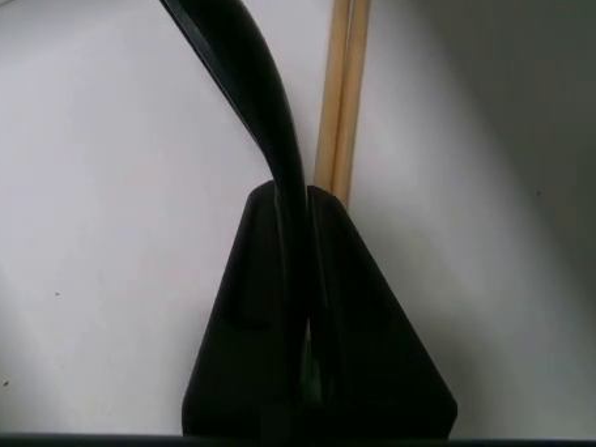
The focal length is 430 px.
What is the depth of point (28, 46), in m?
0.171
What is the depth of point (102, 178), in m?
0.168
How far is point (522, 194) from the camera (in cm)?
17.1
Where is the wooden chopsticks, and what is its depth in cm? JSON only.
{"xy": [348, 67], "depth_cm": 17.5}
